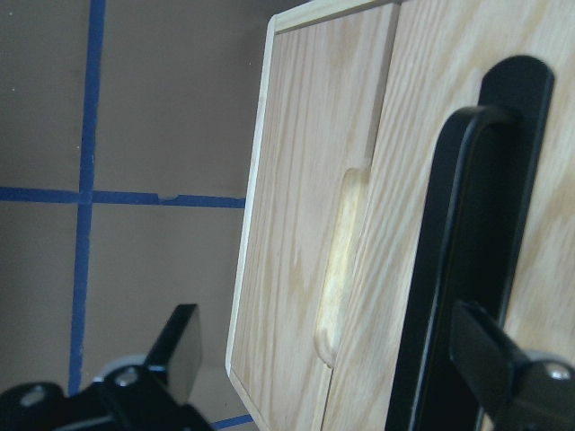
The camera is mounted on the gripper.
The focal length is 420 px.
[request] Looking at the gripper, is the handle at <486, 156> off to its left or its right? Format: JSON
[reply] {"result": "right"}
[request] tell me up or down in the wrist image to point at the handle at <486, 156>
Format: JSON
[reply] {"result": "up"}
